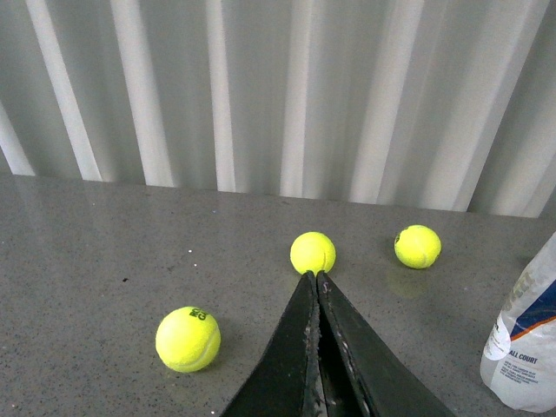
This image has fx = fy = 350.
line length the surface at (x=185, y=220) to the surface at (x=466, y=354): 479 mm
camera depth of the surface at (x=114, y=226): 603 mm
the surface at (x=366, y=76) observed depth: 604 mm
